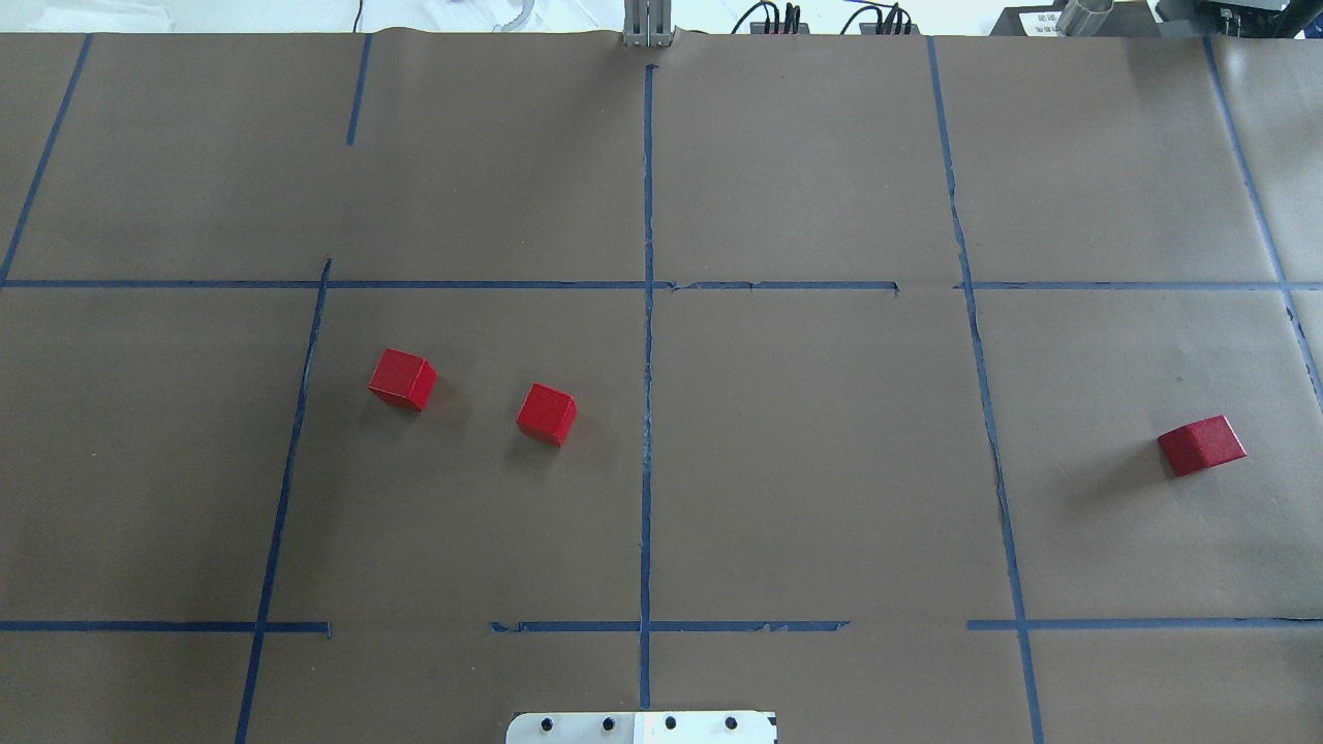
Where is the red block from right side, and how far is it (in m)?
(1197, 447), 0.783 m
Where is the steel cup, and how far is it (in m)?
(1078, 18), 1.074 m
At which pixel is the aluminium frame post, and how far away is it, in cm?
(647, 23), 98.9 cm
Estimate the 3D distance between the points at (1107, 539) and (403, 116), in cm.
101.2
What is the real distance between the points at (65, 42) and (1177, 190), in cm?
154.3
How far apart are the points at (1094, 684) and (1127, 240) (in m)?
0.55
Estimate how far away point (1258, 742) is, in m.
0.73
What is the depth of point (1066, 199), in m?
0.94
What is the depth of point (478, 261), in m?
0.91
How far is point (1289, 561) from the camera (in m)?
0.79
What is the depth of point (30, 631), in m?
0.74
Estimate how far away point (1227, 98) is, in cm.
101.6
